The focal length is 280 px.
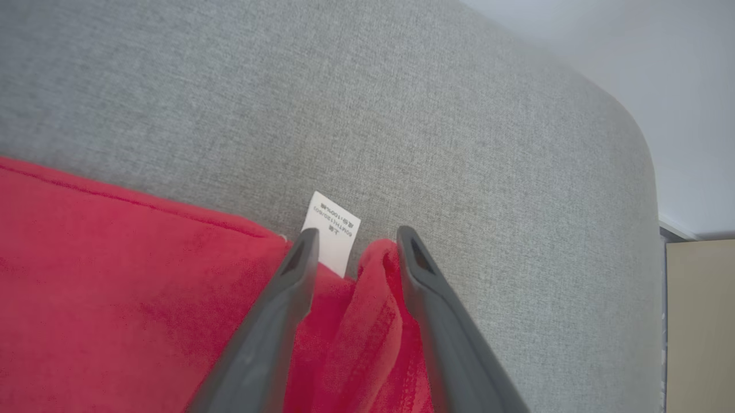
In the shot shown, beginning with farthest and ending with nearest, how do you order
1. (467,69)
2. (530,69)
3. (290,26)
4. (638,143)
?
(638,143), (530,69), (467,69), (290,26)

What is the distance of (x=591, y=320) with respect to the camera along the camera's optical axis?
0.192m

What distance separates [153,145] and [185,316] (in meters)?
0.070

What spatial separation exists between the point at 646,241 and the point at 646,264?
0.070 feet

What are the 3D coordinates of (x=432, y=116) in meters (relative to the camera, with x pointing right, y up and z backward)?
(0.038, 0.066, -0.167)

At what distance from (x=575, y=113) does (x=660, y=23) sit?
0.243 meters

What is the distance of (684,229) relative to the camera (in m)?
0.713

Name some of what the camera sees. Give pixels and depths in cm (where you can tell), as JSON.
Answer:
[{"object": "beige panel", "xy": [701, 321]}, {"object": "small white label", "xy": [335, 232], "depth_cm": 13.1}]

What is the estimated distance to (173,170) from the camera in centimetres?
11.3

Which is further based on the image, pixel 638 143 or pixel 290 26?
pixel 638 143

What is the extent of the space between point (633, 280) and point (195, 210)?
31.2 centimetres

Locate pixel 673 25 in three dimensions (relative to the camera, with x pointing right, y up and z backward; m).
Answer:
(0.361, 0.240, -0.307)

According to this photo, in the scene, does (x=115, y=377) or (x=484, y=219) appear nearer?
(x=115, y=377)

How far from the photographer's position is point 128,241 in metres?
0.107

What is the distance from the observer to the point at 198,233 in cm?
11.6

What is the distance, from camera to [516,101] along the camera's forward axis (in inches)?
7.84

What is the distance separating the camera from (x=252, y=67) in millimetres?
132

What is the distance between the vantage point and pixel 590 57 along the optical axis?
0.369 m
